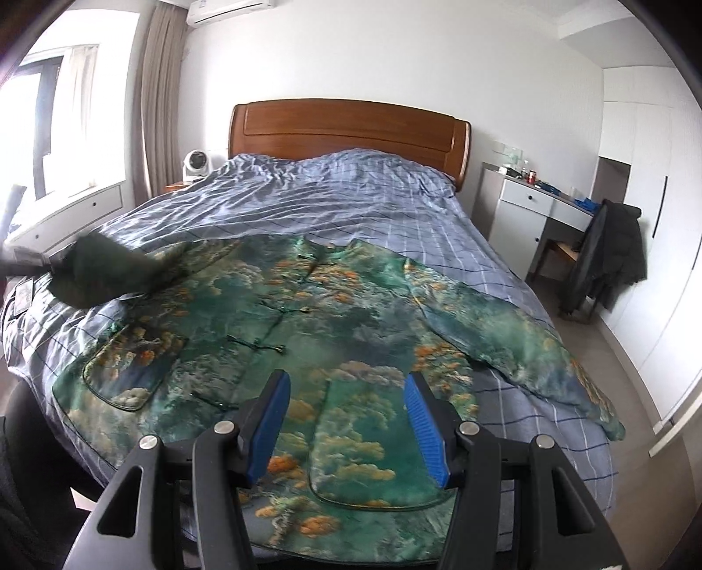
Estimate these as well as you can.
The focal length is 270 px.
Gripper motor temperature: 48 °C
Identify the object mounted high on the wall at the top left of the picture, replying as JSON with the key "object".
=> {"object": "air conditioner"}
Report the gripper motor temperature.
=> 48 °C
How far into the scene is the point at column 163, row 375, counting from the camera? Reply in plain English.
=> 0.267 m or so.
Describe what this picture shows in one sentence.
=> A two-fingered gripper with blue pads is in front of a green patterned jacket spread out on a bed in a bright bedroom.
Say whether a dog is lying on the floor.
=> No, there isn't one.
